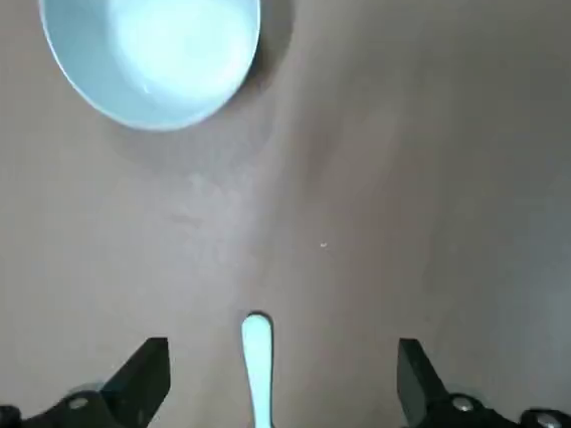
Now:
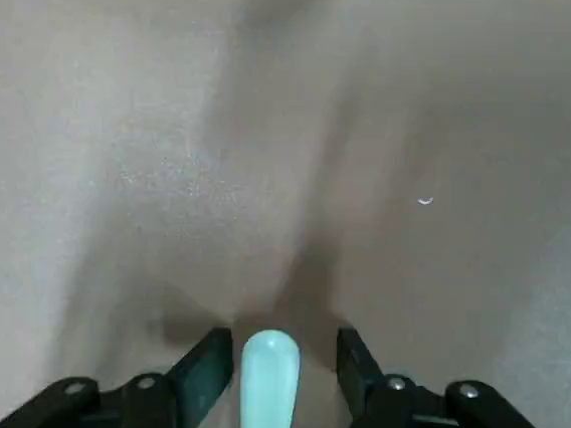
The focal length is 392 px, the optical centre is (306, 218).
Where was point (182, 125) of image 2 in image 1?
[203, 227]
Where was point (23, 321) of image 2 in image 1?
[146, 322]
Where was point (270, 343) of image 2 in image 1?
[257, 321]
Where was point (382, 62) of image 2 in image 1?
[288, 188]
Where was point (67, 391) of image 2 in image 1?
on the gripper
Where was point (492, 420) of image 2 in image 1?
on the gripper
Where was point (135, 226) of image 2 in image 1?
[189, 275]
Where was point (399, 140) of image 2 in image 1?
[303, 221]
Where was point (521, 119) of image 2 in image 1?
[360, 204]
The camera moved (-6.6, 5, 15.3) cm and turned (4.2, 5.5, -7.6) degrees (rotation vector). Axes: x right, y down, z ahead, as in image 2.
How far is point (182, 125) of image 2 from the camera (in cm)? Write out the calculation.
In image 1: (203, 227)
Lens distortion: small
With the camera's turn undone = (203, 227) rotated by (-4.2, -5.5, 7.6) degrees = (159, 240)
Shift in y = 240 − 125 = 115 px
Pixels from centre = 240 − 218 = 22 px
Depth = (focal length × move down − pixels from centre × move ahead) / shift = (392 × 5 − 22 × 15.3) / 115 = (1960 − 336.6) / 115 = 1623.4 / 115 = 14.1 cm
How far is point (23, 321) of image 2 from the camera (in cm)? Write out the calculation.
In image 1: (146, 322)
Lens distortion: small
With the camera's turn undone = (146, 322) rotated by (-4.2, -5.5, 7.6) degrees = (81, 333)
Shift in x = 81 − 23 = 58 px
Pixels from centre = 81 − 306 = -225 px
Depth = (focal length × move right − pixels from centre × move ahead) / shift = (392 × (-6.6) − (-225) × 15.3) / 58 = (-2587.2 − (-3442.5)) / 58 = 855.3 / 58 = 14.7 cm
